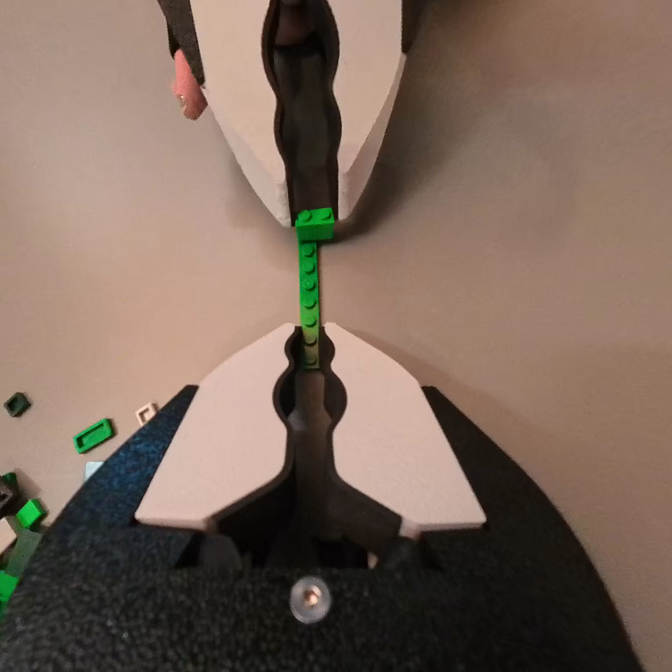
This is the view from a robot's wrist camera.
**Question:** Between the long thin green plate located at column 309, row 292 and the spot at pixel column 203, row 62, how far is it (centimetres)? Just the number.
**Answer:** 8.6

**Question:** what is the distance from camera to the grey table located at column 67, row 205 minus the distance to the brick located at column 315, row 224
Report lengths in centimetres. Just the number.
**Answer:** 3.0

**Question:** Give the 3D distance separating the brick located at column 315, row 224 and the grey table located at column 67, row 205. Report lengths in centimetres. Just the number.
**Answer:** 13.7

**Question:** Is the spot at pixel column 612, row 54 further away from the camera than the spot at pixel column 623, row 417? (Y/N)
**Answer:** Y

